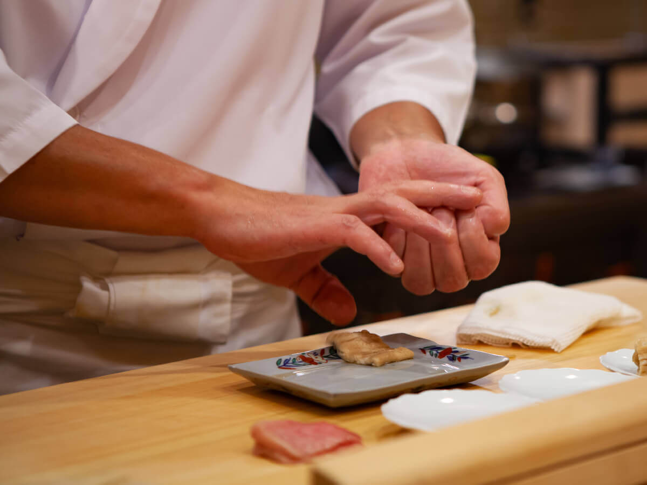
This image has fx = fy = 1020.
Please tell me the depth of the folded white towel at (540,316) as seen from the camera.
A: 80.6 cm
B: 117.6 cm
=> A
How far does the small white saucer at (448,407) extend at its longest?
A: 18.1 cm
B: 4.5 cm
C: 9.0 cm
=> C
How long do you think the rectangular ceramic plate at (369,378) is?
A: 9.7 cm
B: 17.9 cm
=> B
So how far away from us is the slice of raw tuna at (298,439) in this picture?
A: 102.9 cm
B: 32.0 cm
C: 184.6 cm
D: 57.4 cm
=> D
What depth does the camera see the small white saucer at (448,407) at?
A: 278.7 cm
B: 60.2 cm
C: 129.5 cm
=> B
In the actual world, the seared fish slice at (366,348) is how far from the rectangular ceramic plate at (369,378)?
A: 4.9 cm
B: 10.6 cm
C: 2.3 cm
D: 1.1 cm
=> A
